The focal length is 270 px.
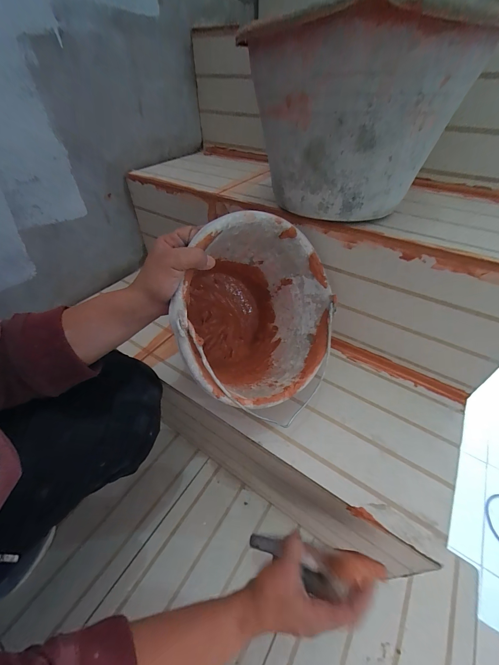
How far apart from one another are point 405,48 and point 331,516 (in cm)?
55.1

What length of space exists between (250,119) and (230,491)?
83.5cm

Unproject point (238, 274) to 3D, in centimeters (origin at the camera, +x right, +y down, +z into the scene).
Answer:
(-1.9, -10.4, 48.0)

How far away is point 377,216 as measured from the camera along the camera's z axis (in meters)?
0.384

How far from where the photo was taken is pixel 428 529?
0.316 m

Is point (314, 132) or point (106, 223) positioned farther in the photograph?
point (106, 223)

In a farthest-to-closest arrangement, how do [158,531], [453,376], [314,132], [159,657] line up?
[158,531] > [453,376] > [314,132] > [159,657]

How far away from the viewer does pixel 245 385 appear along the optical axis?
1.270ft

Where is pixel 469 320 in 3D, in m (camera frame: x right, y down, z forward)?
(0.297, -0.017, 0.363)

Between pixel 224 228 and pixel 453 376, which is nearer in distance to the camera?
pixel 224 228

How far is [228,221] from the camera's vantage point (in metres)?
0.323

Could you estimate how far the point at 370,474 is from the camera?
358mm

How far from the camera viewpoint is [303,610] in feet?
0.925

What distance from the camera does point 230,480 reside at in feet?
1.836

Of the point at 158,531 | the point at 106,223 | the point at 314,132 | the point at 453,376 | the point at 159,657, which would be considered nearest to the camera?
the point at 159,657

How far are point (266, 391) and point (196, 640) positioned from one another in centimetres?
25.2

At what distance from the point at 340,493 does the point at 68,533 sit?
0.488m

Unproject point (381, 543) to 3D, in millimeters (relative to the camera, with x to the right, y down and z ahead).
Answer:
(169, 270, 343)

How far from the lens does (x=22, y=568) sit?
0.407 m

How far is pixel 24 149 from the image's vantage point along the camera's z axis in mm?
435

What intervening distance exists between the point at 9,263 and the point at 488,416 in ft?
7.316

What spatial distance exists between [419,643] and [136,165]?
99.7cm

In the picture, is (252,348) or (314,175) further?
(252,348)
